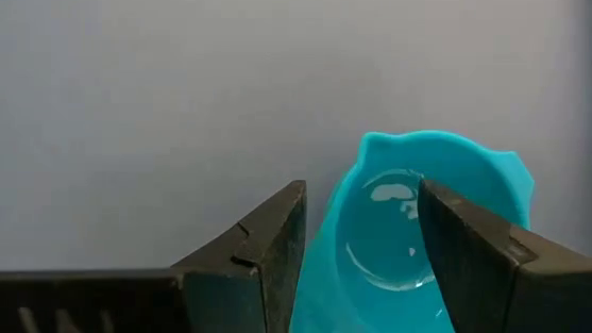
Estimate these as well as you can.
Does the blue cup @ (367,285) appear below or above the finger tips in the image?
The blue cup @ (367,285) appears below the finger tips in the image.
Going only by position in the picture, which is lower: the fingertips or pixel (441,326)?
Pixel (441,326) is lower in the picture.
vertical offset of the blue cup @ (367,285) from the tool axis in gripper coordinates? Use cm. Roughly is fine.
The gripper's vertical error to the blue cup @ (367,285), expressed in its own frame, is 4 cm down.
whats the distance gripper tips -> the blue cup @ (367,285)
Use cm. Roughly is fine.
The fingertips are 4 cm from the blue cup @ (367,285).
